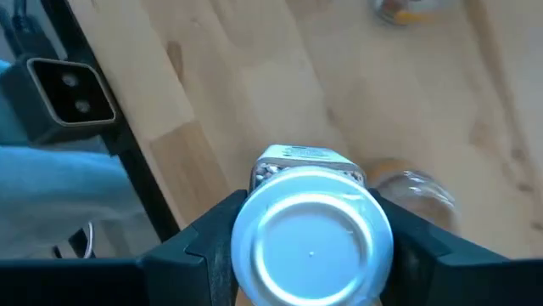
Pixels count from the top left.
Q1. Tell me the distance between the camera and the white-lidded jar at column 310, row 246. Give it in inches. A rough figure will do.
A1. Approximately 3 inches.

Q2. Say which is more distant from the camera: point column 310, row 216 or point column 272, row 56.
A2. Point column 272, row 56.

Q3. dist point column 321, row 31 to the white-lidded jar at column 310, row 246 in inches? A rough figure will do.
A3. Approximately 6 inches.

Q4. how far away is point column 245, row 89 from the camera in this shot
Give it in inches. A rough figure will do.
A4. Approximately 7 inches.

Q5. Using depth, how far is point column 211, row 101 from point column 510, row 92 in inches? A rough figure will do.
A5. Approximately 7 inches.

